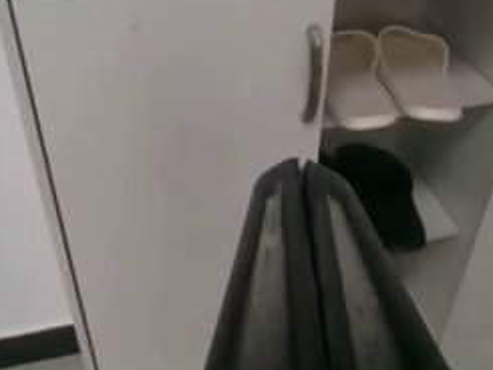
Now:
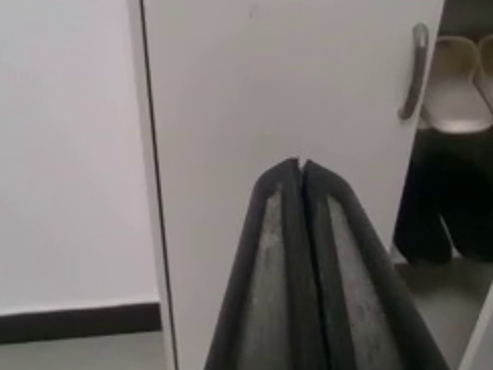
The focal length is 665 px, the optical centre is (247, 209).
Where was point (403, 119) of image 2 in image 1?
[306, 122]
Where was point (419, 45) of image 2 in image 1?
[314, 44]
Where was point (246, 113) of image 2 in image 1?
[142, 129]
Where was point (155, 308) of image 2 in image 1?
[71, 331]
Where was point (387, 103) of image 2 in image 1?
[288, 106]
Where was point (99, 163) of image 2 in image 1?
[1, 187]
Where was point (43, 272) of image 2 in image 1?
out of view
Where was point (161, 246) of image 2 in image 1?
[69, 274]
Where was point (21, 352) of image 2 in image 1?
out of view
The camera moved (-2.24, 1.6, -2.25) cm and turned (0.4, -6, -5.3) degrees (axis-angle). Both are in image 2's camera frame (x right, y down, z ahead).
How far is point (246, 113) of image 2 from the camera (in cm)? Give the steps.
Same point in image 1: (142, 129)
Lens distortion: small
Corrected for the turn = (142, 129) rotated by (-0.4, 6, 5.3) degrees = (220, 128)
Disparity in x = 220 - 246 = -26 px
Pixels from centre = 220 - 247 = -27 px
Depth = (focal length * move right - pixels from centre * move ahead) / disparity = (665 * (-2.24) - (-27) * (-2.25)) / (-26) = (-1489.6 - 60.75) / (-26) = -1550.35 / (-26) = 59.6 cm
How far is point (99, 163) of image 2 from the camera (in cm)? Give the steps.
Same point in image 1: (1, 187)
Lens distortion: small
Corrected for the turn = (1, 187) rotated by (-0.4, 6, 5.3) degrees = (80, 174)
Disparity in x = 80 - 99 = -19 px
Pixels from centre = 80 - 247 = -167 px
Depth = (focal length * move right - pixels from centre * move ahead) / disparity = (665 * (-2.24) - (-167) * (-2.25)) / (-19) = (-1489.6 - 375.75) / (-19) = -1865.35 / (-19) = 98.2 cm
